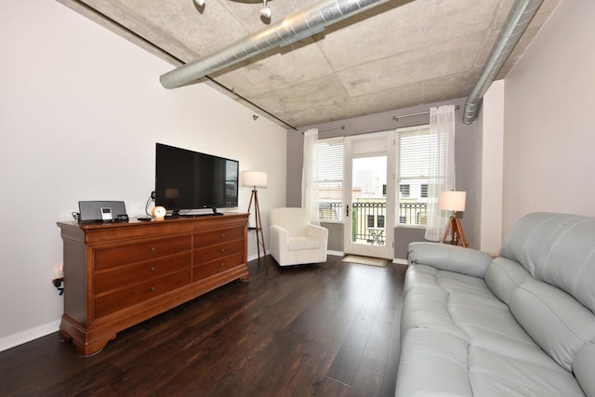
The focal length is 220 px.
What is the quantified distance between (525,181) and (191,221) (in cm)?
345

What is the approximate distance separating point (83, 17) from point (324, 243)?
147 inches

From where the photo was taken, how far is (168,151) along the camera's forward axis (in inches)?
93.3

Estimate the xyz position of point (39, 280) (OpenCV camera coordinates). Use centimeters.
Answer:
(-207, 66, 179)

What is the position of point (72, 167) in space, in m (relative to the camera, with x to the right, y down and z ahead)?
(-1.95, -0.27, 1.93)

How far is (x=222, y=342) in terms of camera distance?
5.68 feet

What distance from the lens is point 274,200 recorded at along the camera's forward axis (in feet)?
15.1

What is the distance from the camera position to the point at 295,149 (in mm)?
4914

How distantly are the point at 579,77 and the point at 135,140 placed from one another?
3769 millimetres

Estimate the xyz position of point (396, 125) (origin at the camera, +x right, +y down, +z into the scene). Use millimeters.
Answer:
(1738, -1289, 3910)

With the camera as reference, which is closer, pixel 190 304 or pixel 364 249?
pixel 190 304

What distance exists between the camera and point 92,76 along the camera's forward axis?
204 cm

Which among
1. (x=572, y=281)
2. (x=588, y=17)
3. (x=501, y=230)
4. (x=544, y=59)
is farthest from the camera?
(x=501, y=230)

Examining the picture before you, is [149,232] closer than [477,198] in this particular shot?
Yes

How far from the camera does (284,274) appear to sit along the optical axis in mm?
3289

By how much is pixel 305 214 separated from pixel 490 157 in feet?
9.36

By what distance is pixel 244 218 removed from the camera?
9.87 ft

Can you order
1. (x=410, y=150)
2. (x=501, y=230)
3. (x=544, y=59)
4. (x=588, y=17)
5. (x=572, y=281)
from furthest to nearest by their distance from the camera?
(x=410, y=150) > (x=501, y=230) > (x=544, y=59) > (x=588, y=17) > (x=572, y=281)

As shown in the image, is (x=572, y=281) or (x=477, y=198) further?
(x=477, y=198)

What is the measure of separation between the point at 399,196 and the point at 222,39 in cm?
344

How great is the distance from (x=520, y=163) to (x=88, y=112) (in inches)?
169

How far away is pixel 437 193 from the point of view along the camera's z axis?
137 inches

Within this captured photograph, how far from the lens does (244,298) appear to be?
2490mm
